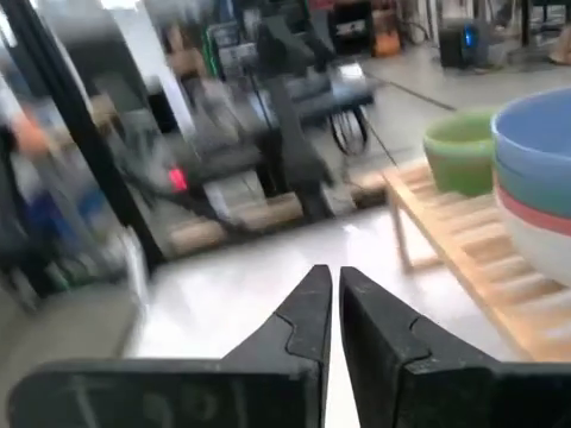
**Question:** The surface at (x=300, y=221) from the surface at (x=491, y=60), distance, in cm?
**Answer:** around 411.0 cm

**Question:** The surface at (x=224, y=303) from the surface at (x=552, y=293), distance, in cm?
**Answer:** around 55.8 cm

**Question:** The surface at (x=231, y=234) from the surface at (x=506, y=238), distance, in cm?
**Answer:** around 69.9 cm

**Question:** For this image, is the surface at (x=491, y=60) less than 200 cm away from the camera?
**Answer:** no

**Question:** How far off is the surface at (x=224, y=303) from whoever took this picture, in cm?
**Answer:** around 74.4 cm

**Question:** What's the depth of the surface at (x=300, y=221) in this frame, in cm?
**Answer:** around 95.2 cm

